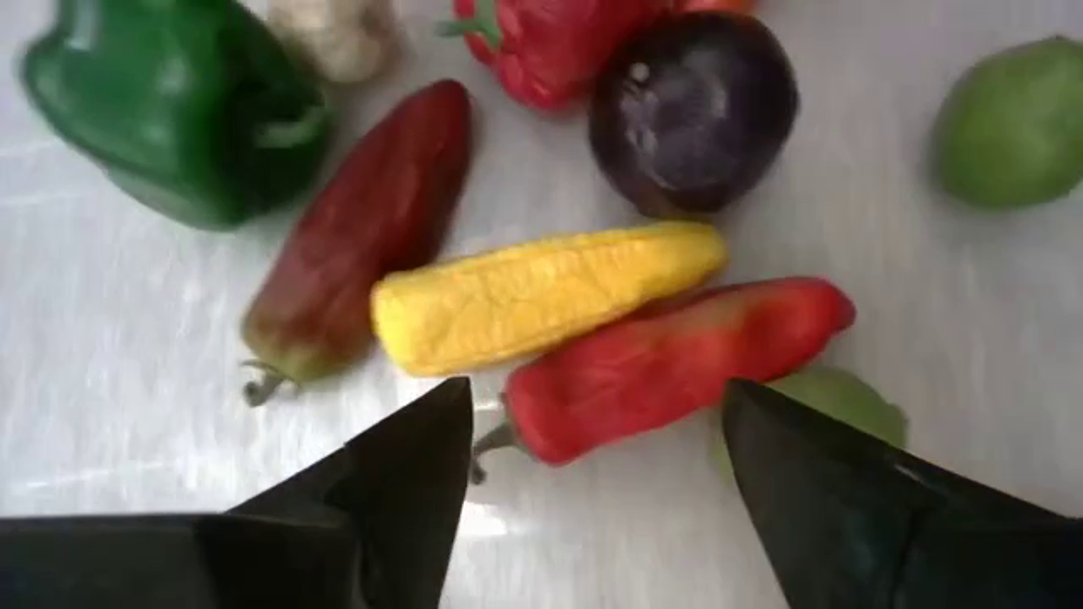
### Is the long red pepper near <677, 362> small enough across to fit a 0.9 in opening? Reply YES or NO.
NO.

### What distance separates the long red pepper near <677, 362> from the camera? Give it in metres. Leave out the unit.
0.161

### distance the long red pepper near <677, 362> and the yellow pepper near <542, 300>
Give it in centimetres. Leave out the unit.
4.4

